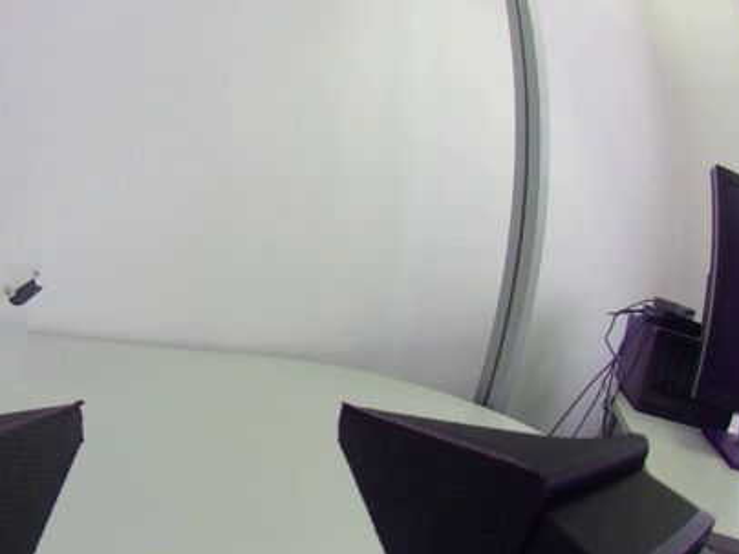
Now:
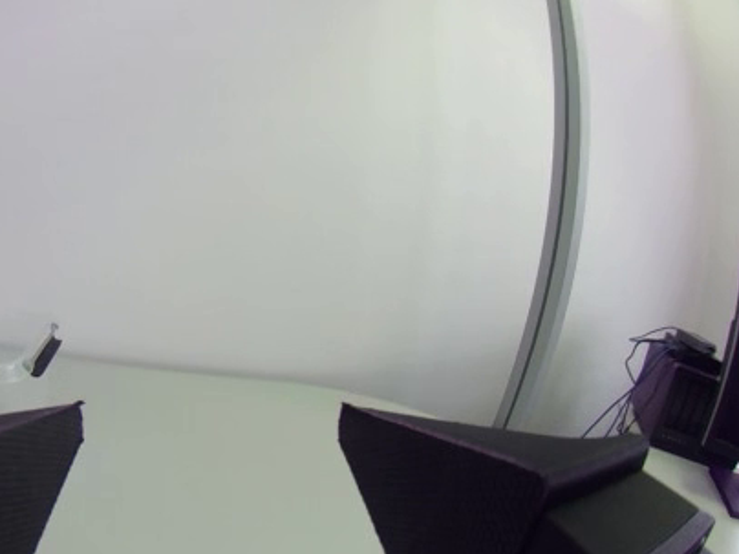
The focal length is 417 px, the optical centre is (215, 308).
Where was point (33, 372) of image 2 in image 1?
[13, 298]
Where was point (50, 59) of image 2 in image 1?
[39, 45]
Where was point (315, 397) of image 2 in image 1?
[299, 373]
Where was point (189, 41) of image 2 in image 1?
[170, 29]
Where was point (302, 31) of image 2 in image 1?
[275, 22]
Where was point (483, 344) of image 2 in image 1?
[459, 320]
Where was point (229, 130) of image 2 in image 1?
[206, 110]
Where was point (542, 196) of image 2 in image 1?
[509, 175]
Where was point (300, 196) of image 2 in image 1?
[274, 172]
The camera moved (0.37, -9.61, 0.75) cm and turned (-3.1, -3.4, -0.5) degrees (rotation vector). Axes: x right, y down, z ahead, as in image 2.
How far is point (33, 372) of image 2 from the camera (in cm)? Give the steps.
Match in image 1: (13, 298)
Lens distortion: too large to triangulate
Depth ≈ 38.6 cm
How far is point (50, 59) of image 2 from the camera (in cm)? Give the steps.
Match in image 1: (39, 45)
Lens distortion: too large to triangulate
Depth ≈ 65.8 cm
